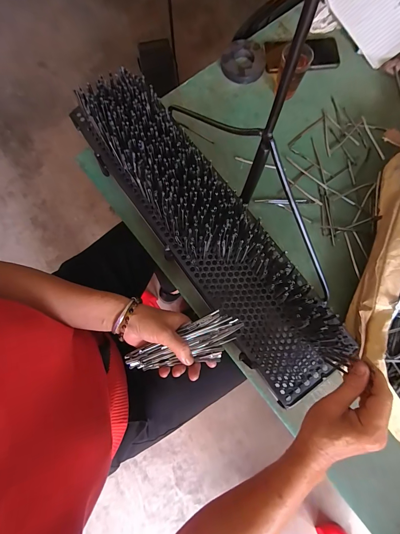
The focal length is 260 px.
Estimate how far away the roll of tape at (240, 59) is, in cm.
57.6
